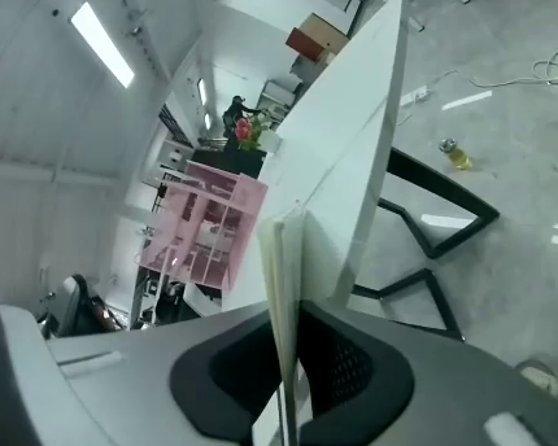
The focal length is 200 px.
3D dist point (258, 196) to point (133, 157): 3774 millimeters
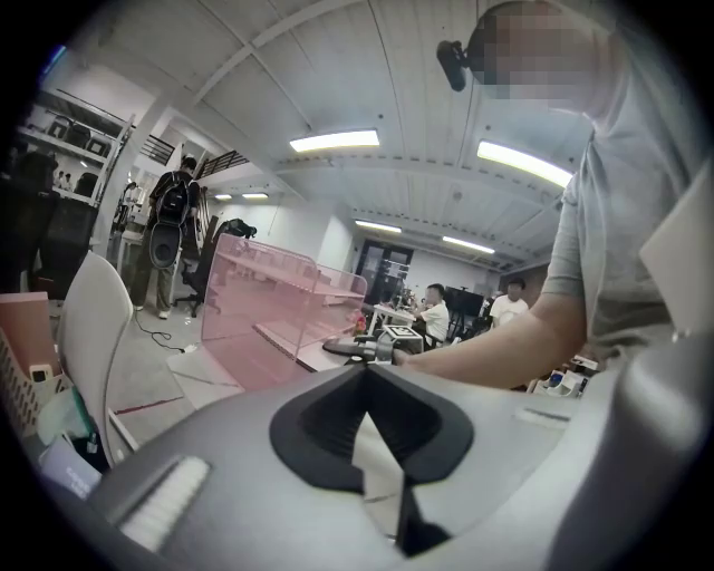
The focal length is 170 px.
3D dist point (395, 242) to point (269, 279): 4622 millimeters
